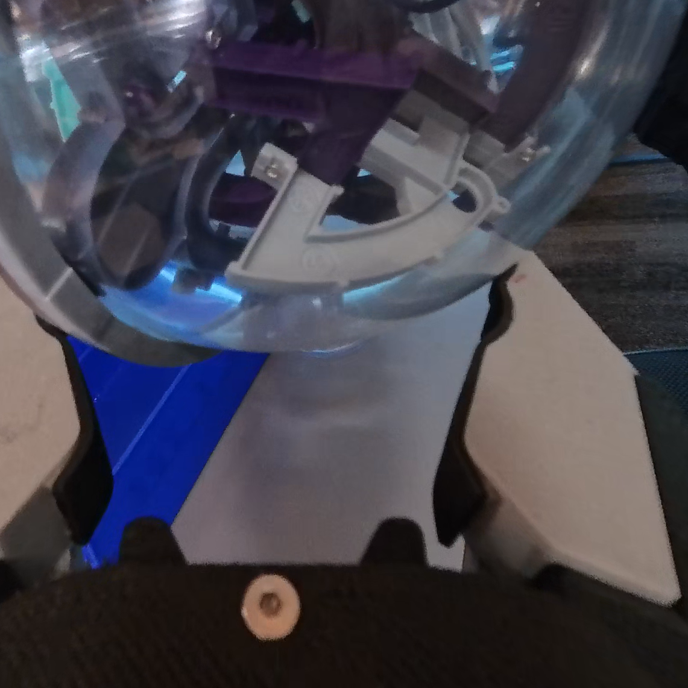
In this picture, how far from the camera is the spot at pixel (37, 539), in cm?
6.3 cm
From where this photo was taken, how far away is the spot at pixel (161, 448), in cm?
38.0 cm
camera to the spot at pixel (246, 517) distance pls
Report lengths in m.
0.407 m
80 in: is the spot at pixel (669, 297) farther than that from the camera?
No
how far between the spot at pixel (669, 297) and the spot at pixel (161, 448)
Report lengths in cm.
143.9 cm
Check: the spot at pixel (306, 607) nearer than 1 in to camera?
No
